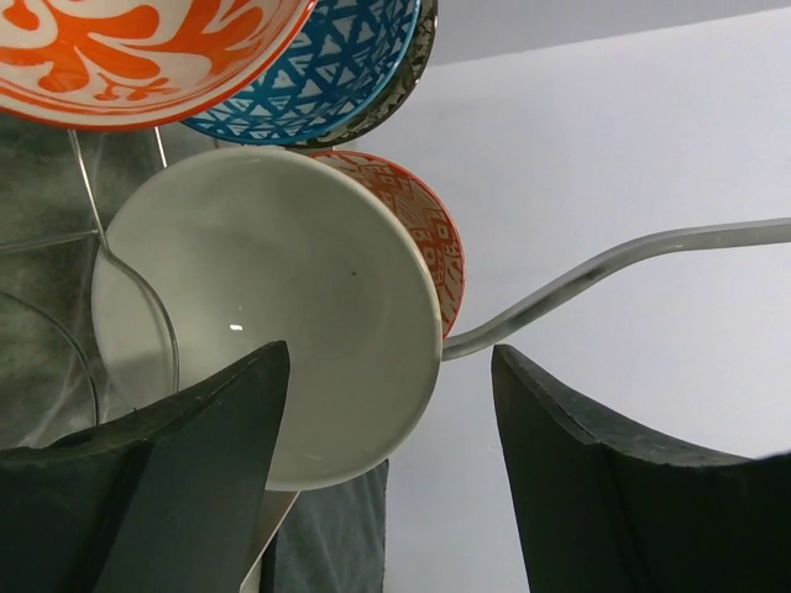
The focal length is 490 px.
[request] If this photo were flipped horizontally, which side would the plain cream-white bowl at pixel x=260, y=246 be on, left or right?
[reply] right
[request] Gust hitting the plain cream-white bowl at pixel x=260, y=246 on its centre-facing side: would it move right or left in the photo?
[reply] left
